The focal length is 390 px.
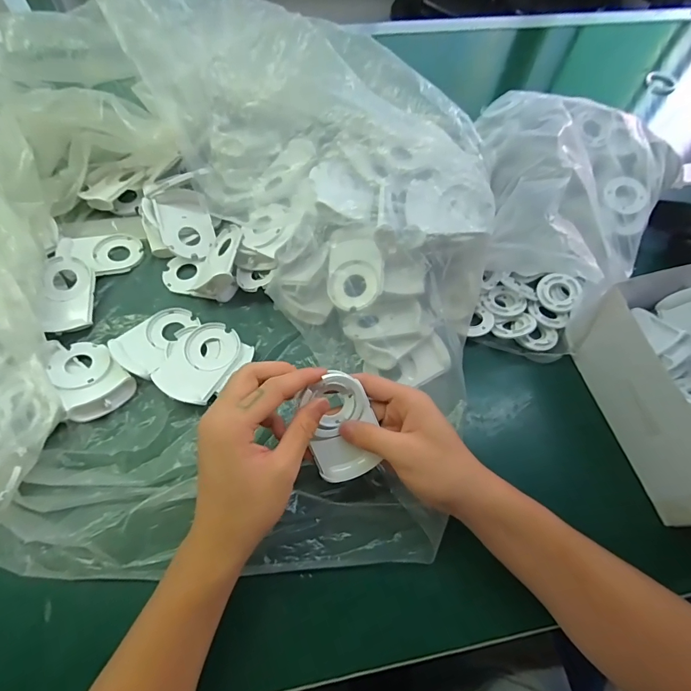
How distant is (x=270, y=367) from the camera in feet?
0.96

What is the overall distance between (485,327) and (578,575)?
0.760 ft

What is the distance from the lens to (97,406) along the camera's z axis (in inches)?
14.13

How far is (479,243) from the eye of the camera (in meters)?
0.38

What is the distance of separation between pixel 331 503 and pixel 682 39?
2782 millimetres

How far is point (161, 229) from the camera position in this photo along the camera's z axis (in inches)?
17.05

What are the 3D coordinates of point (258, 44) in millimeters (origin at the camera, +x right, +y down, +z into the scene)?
(-94, -327, 427)

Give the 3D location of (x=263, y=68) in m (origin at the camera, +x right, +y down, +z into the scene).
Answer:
(-0.090, -0.303, 0.431)

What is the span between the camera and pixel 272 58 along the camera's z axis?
0.43 metres

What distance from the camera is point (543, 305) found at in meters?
0.43

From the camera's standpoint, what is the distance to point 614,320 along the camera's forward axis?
1.127 feet

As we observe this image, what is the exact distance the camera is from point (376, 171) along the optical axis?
412 mm

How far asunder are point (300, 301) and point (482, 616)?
1.038 ft

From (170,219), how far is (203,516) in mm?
332

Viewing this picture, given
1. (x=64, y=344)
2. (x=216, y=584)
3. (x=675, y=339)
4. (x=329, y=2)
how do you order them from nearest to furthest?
1. (x=216, y=584)
2. (x=675, y=339)
3. (x=64, y=344)
4. (x=329, y=2)

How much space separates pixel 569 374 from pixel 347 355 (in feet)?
0.78

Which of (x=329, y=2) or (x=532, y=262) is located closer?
(x=532, y=262)

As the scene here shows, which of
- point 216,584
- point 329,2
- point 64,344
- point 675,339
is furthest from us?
point 329,2

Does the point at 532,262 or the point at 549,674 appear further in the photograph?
the point at 549,674

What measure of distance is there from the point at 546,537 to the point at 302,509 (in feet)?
0.59

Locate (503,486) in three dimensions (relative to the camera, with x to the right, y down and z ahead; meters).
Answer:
(0.115, 0.102, 0.284)

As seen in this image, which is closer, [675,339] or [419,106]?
[675,339]

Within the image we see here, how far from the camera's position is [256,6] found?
0.43 metres
